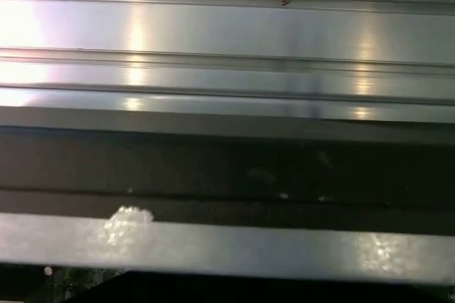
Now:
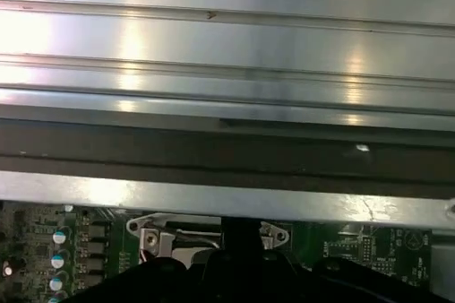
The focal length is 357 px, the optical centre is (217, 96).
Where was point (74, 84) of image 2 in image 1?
[131, 83]
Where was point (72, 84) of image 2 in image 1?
[129, 83]
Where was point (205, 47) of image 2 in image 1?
[281, 37]
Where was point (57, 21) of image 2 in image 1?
[110, 11]
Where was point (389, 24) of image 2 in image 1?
out of view
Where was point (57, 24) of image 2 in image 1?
[110, 14]
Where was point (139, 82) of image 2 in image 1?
[205, 79]
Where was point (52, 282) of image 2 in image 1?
out of view
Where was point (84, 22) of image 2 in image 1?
[141, 12]
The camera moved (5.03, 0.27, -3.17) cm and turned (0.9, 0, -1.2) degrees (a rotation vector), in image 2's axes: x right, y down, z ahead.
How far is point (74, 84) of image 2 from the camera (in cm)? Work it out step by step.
In image 1: (131, 83)
Lens distortion: small
Corrected for the turn = (131, 83) rotated by (-0.9, 0, 1.2) degrees = (131, 87)
Disparity in x = 131 - 74 = 57 px
Pixels from centre = 131 - 217 = -86 px
Depth = (focal length * move right - pixels from centre * move ahead) / disparity = (357 * 5.03 - (-86) * (-3.17)) / 57 = (1795.71 - 272.62) / 57 = 1523.09 / 57 = 26.7 cm
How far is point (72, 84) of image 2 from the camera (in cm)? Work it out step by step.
In image 1: (129, 83)
Lens distortion: small
Corrected for the turn = (129, 83) rotated by (-0.9, 0, 1.2) degrees = (129, 87)
Disparity in x = 129 - 72 = 57 px
Pixels from centre = 129 - 217 = -88 px
Depth = (focal length * move right - pixels from centre * move ahead) / disparity = (357 * 5.03 - (-88) * (-3.17)) / 57 = (1795.71 - 278.96) / 57 = 1516.75 / 57 = 26.6 cm
